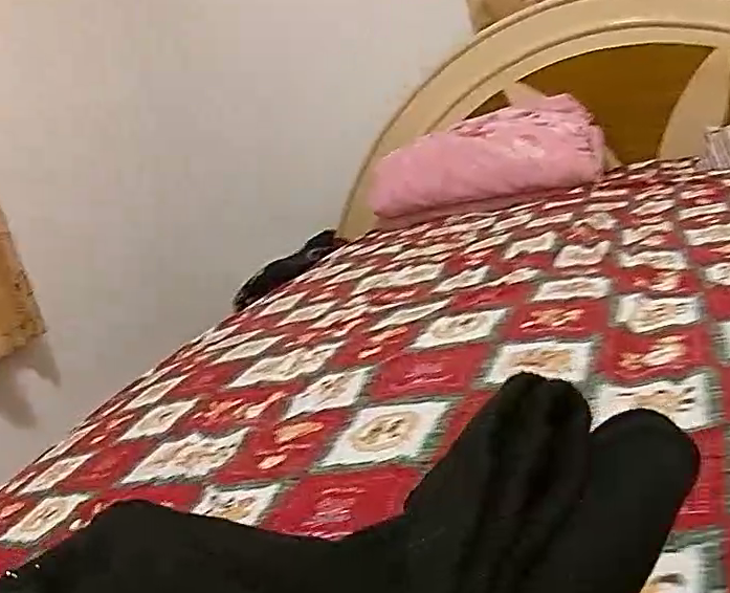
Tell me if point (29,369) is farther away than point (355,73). No
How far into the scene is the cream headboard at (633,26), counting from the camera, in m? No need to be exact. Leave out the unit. 1.6
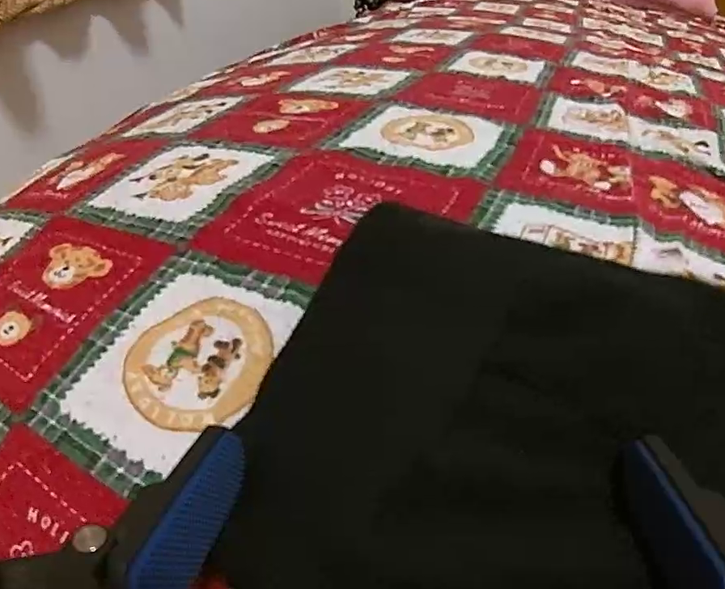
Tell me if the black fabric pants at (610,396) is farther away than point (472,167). No
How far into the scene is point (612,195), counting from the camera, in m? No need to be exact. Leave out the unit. 0.2
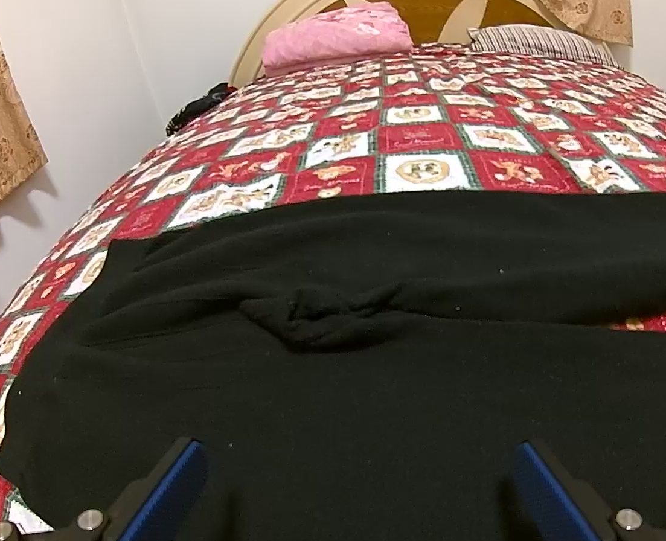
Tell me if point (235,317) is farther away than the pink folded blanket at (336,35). No
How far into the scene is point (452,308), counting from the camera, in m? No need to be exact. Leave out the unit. 0.2
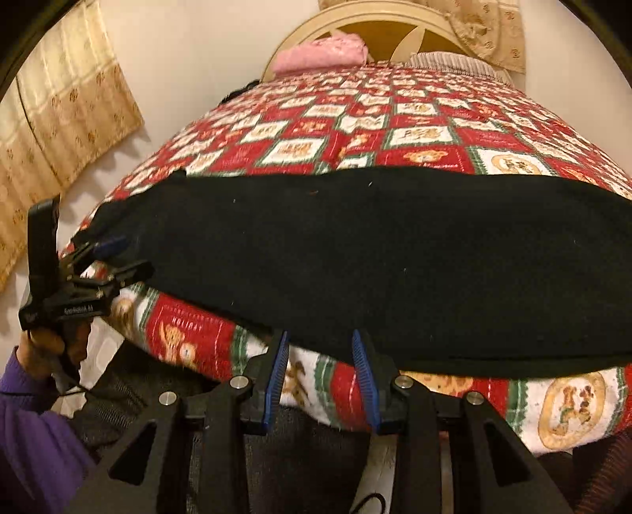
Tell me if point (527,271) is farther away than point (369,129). No
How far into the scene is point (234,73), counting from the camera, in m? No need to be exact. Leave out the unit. 1.5
